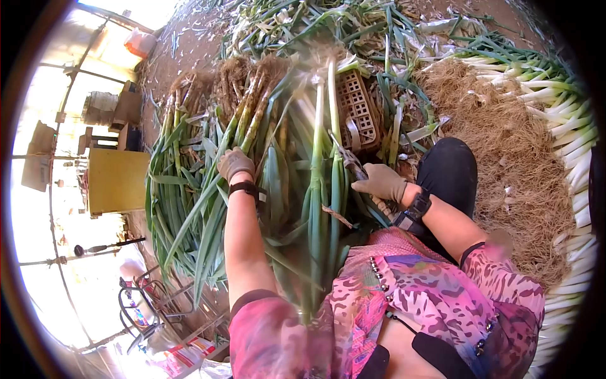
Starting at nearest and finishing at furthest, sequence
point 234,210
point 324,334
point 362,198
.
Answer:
1. point 324,334
2. point 234,210
3. point 362,198

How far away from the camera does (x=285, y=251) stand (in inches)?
19.02

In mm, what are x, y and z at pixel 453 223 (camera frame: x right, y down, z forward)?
(280, 61, 290)

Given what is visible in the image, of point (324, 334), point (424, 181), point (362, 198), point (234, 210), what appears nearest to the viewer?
point (324, 334)

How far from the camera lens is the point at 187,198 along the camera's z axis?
2.205ft

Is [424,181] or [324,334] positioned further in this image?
[424,181]

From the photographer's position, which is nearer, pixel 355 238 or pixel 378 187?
pixel 378 187

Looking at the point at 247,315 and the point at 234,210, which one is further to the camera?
the point at 234,210

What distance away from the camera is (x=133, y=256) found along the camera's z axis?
5.997 feet

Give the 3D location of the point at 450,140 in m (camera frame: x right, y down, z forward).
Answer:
(0.337, -0.120, 0.354)

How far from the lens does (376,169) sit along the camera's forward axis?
412 mm

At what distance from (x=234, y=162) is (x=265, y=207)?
0.454 feet

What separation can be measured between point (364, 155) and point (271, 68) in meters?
0.524

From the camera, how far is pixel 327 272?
0.432 meters

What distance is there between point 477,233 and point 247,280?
0.429m

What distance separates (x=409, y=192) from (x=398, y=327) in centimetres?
25.5

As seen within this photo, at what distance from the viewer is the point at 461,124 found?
1.943 ft

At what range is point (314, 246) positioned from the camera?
464 millimetres

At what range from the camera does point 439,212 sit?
31.5 cm

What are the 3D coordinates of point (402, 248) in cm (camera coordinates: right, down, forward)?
(23.3, 14.1, 41.9)

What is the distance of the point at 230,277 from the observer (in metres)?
0.285

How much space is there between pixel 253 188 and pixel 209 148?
354mm

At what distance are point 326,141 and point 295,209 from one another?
23.0 centimetres
